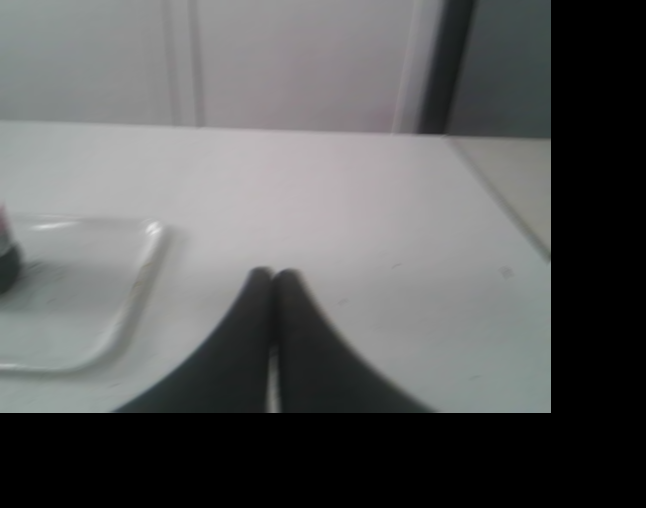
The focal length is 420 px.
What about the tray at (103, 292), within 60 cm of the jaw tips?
yes
